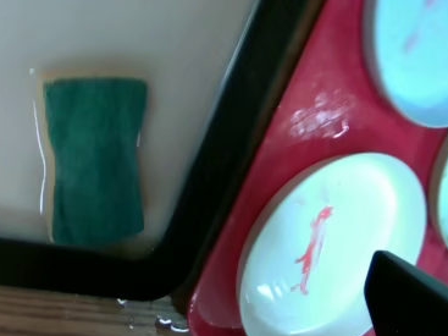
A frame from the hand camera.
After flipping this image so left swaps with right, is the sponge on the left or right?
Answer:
Right
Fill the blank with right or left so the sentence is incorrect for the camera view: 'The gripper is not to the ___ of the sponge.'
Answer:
Right
